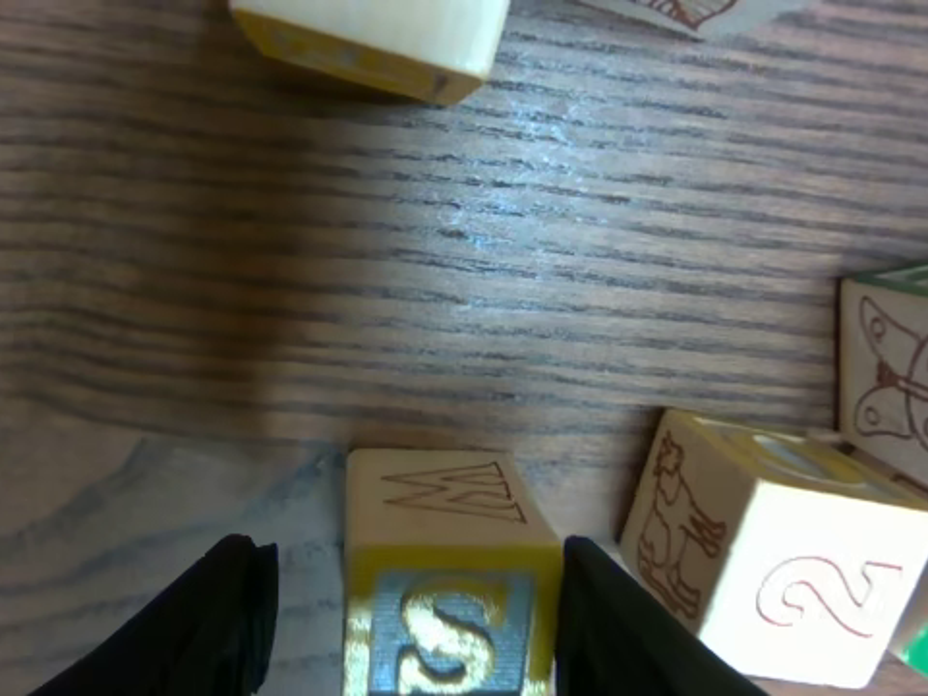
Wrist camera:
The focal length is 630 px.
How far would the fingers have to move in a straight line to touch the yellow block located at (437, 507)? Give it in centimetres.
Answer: About 1.3 centimetres.
